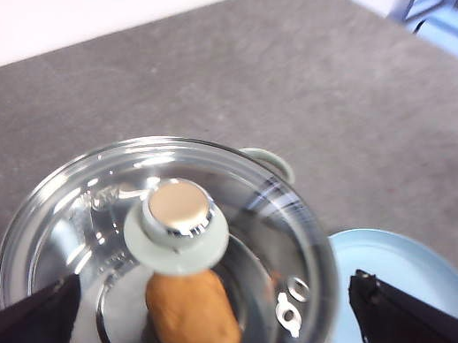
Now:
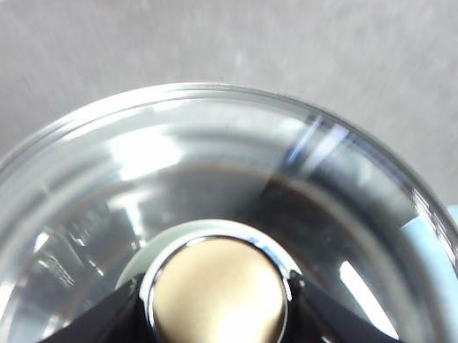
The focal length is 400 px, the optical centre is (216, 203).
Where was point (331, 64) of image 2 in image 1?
[289, 128]
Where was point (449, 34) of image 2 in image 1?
[380, 116]
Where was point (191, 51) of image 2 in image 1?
[185, 108]
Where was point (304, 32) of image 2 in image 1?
[272, 104]
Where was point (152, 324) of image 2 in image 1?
moved
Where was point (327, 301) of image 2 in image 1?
on the gripper
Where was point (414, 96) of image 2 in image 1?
[349, 155]
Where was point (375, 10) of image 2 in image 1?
[326, 95]
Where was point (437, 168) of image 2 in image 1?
[362, 205]
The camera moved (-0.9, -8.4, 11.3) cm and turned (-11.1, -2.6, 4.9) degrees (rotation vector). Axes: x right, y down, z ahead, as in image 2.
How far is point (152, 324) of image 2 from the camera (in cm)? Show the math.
Match in image 1: it moved, so can't triangulate
Depth: about 10.2 cm
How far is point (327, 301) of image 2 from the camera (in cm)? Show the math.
Match in image 1: it moves with the camera, so can't triangulate
Depth: about 10.7 cm
